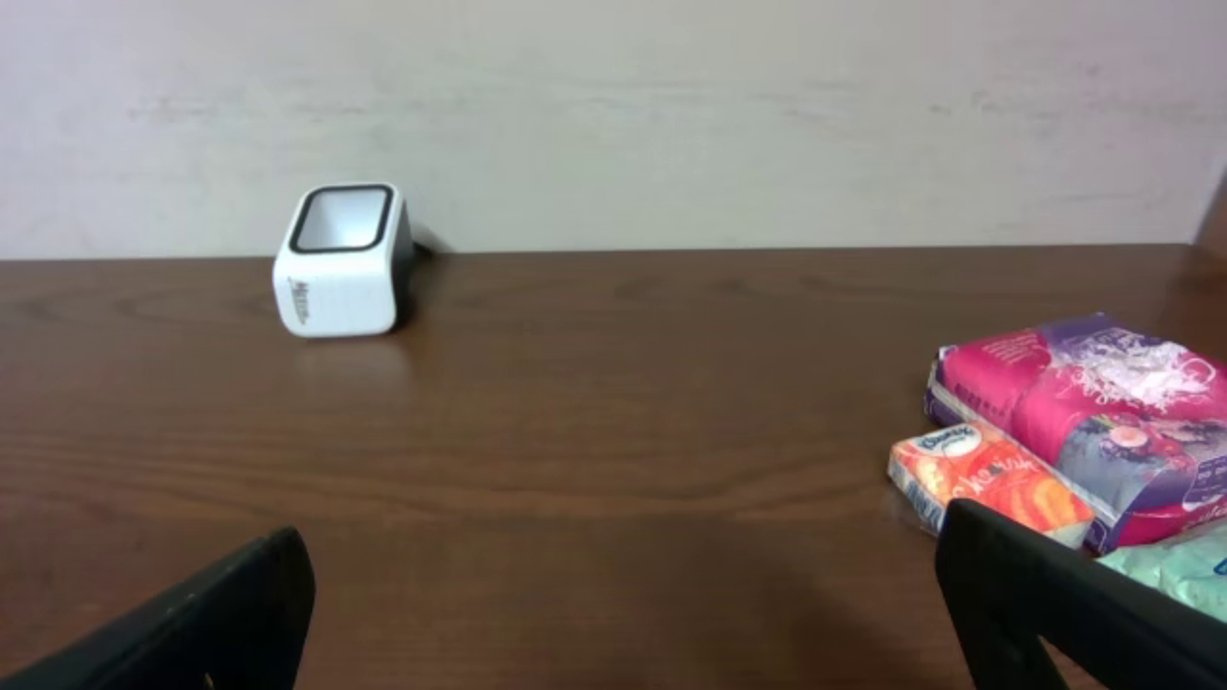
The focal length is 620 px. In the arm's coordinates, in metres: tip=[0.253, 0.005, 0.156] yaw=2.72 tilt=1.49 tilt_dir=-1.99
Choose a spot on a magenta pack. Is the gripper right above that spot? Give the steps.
Magenta pack: pixel (1080, 399)
Where the gripper would land: below the image
Gap right in the image ~ 0.230 m
Gap up in the image ~ 0.189 m
Image right, in the arm's axes = (cos(yaw), sin(yaw)) = (cos(2.72), sin(2.72)) = (-0.912, 0.409)
Image up, in the arm's axes = (-sin(yaw), cos(yaw)) = (-0.409, -0.912)
Move = gap right * image right + gap up * image up = 0.230 * (-0.912, 0.409) + 0.189 * (-0.409, -0.912) = (-0.287, -0.078) m
Target = tip + move = (0.253, 0.005) + (-0.287, -0.078) = (-0.034, -0.073) m
Length of the move = sqrt((-0.287)**2 + (-0.078)**2) = 0.297 m
Lined up (within 0.02 m)? 0.297 >= 0.02, so no
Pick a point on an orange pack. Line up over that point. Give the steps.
Orange pack: pixel (988, 478)
Where the gripper would land: below the image
Gap right in the image ~ 0.182 m
Gap up in the image ~ 0.167 m
Image right, in the arm's axes = (cos(yaw), sin(yaw)) = (cos(2.72), sin(2.72)) = (-0.912, 0.409)
Image up, in the arm's axes = (-sin(yaw), cos(yaw)) = (-0.409, -0.912)
Move = gap right * image right + gap up * image up = 0.182 * (-0.912, 0.409) + 0.167 * (-0.409, -0.912) = (-0.234, -0.078) m
Target = tip + move = (0.253, 0.005) + (-0.234, -0.078) = (0.019, -0.073) m
Length of the move = sqrt((-0.234)**2 + (-0.078)**2) = 0.247 m
Lined up already (within 0.02 m)? 0.247 >= 0.02, so no
